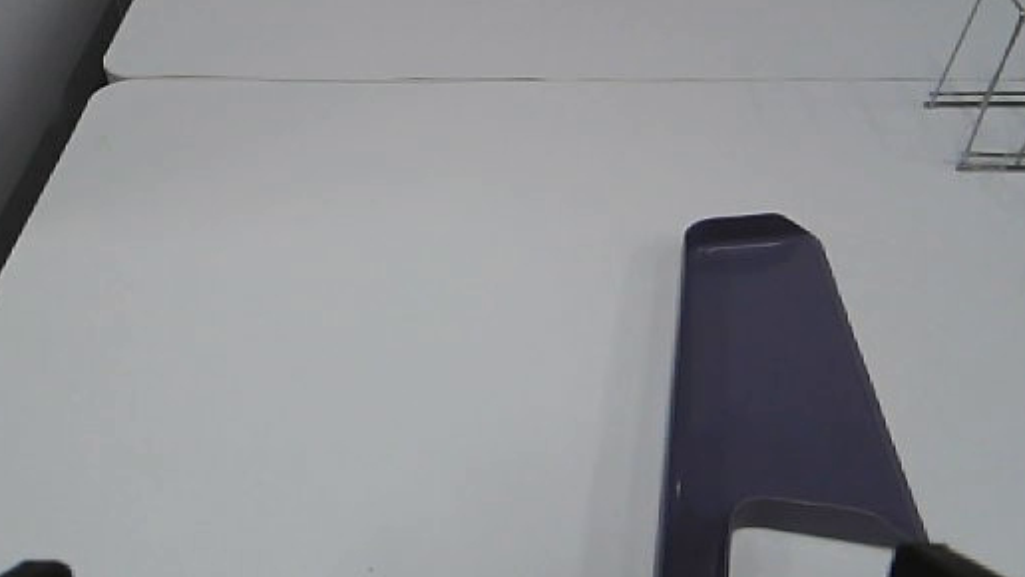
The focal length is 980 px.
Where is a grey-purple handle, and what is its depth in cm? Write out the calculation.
Pixel: (781, 444)
Edges: (664, 517), (923, 540)
Apparent size = √((923 - 664)² + (540 - 517)²) = 260 px
True size ≈ 11.4 cm
Depth = focal length × true size / apparent size = 980 × 11.4 / 260 = 43.0 cm
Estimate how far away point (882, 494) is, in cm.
45.3
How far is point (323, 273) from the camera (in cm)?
56.4
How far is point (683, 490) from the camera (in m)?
0.452
